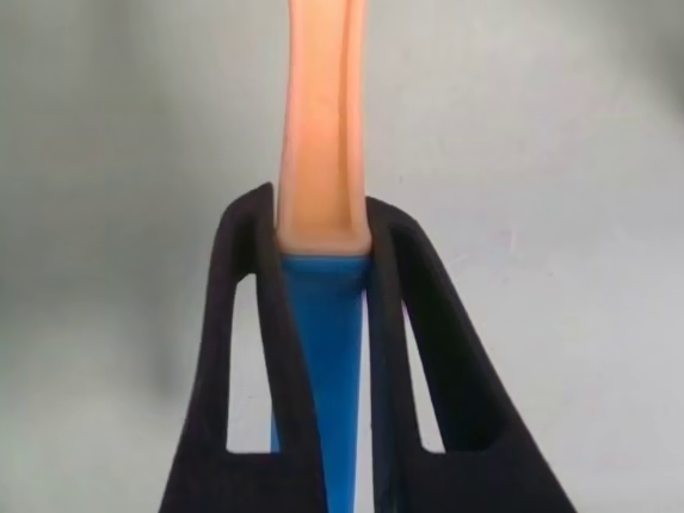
Please tell me whether the spoon seen at x=326, y=107 or the spot at pixel x=429, y=43 is farther from the camera.
[1] the spoon seen at x=326, y=107
[2] the spot at pixel x=429, y=43
-> 2
please estimate depth for the spot at pixel x=203, y=32
[1] 19.0 cm
[2] 12.2 cm
-> 1
What depth would a depth sensor at the camera report for the spot at pixel x=74, y=334?
[1] 12.4 cm
[2] 47.5 cm
[3] 19.4 cm
[4] 30.3 cm
-> 3
